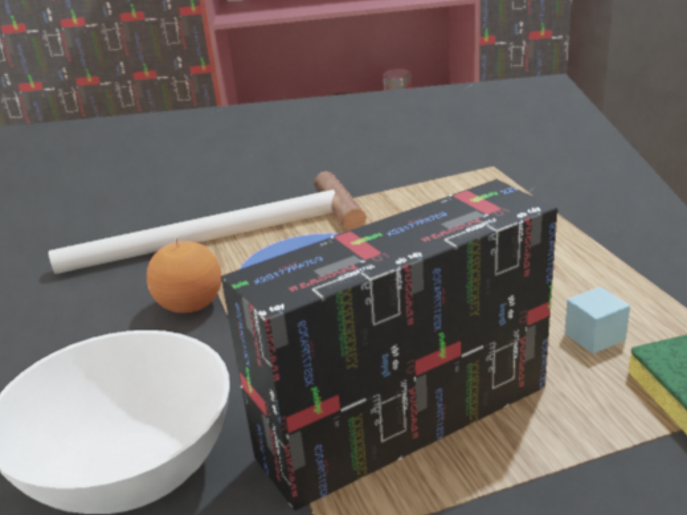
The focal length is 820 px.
From the viewpoint of this photo, the hammer @ (216, 227) is 34.9 in away.
A string stretched from the hammer @ (216, 227) to the block @ (596, 319) would measure 16.6 in.
Of the block @ (596, 319) and the box @ (392, 335), nearest the camera position is the box.
distance from point (106, 258) to point (310, 489) is roughly 16.6 in
Relative to the camera, point (106, 258) sits at a depth of 33.9 in.
The depth of point (520, 489) is 21.6 in.
Looking through the camera, point (21, 466) is about 22.1 in away.
